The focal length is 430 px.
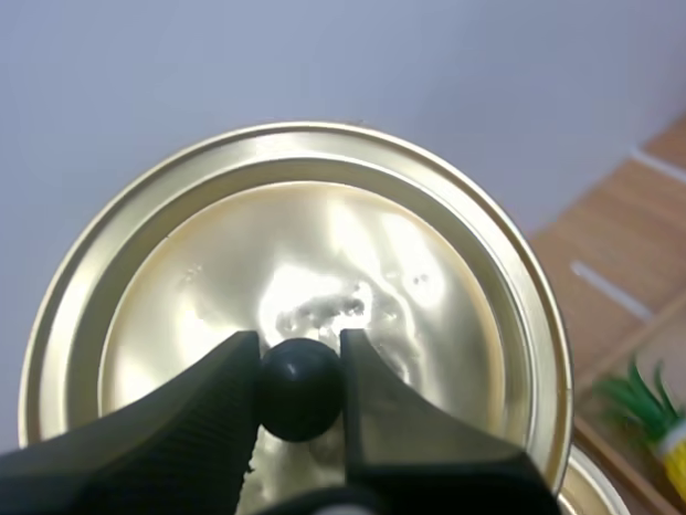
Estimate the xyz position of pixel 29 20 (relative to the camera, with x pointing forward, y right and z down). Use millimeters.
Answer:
(178, -129, -98)

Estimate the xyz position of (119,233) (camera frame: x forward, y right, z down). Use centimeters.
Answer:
(14.6, -7.5, -0.8)

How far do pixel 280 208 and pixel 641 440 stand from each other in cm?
35.4

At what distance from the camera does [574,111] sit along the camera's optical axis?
371mm

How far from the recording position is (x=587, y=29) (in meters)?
0.32

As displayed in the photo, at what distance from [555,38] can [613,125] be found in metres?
0.16

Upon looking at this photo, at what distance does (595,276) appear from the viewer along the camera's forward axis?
0.44 m

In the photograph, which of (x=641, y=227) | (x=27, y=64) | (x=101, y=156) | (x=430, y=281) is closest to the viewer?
(x=430, y=281)

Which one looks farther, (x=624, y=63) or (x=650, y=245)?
(x=650, y=245)

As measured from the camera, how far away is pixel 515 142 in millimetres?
352

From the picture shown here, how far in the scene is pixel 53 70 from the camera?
0.19m

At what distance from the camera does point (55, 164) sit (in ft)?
0.70

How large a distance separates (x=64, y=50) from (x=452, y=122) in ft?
0.75

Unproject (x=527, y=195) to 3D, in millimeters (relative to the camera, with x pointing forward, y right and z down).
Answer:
(407, 177, -60)

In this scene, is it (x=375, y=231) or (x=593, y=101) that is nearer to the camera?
(x=375, y=231)

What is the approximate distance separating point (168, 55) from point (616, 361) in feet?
1.41

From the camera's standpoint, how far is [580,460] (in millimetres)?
291

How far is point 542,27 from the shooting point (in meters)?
0.29

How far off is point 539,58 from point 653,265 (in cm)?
26.2

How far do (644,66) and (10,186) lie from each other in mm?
495

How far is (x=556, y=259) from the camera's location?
47.2 cm

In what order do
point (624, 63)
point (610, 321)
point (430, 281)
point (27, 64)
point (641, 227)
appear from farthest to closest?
point (641, 227)
point (610, 321)
point (624, 63)
point (27, 64)
point (430, 281)

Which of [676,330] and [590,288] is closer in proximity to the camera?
[676,330]
